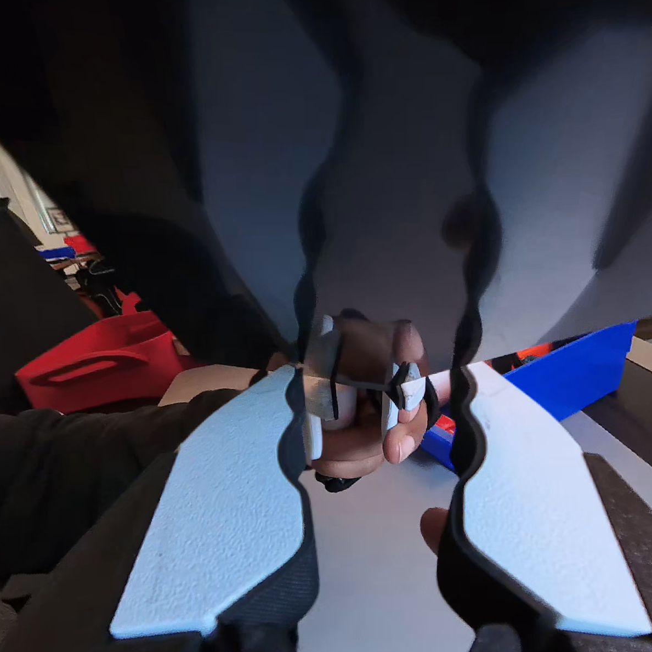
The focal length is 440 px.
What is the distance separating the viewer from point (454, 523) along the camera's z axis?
69 millimetres

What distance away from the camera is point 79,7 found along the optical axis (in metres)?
0.040

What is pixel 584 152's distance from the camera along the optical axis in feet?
0.151

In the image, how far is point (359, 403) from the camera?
248 millimetres

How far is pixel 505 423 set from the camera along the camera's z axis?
9.2 centimetres

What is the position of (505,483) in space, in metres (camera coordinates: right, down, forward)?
(0.034, 0.030, 0.076)

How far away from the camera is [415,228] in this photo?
0.061 metres

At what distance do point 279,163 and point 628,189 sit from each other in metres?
0.039

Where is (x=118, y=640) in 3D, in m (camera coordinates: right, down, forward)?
(-0.028, 0.043, 0.058)

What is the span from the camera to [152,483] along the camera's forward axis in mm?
86

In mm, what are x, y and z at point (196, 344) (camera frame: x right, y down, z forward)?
(-32, 6, 120)

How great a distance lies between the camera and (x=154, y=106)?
0.047 metres

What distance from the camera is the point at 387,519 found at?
37.5cm

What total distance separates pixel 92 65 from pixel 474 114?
3.3cm
